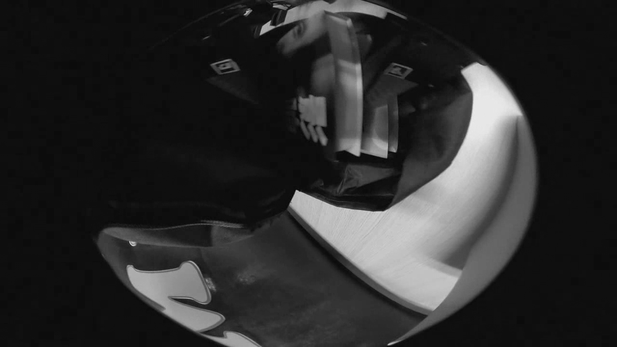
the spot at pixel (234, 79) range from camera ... 71 millimeters
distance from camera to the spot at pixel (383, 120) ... 108 millimeters
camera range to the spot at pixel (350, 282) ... 284 millimeters
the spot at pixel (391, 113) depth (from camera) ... 107 millimeters
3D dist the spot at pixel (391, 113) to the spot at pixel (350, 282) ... 424 millimeters
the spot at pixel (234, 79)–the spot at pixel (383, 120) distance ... 113 millimeters
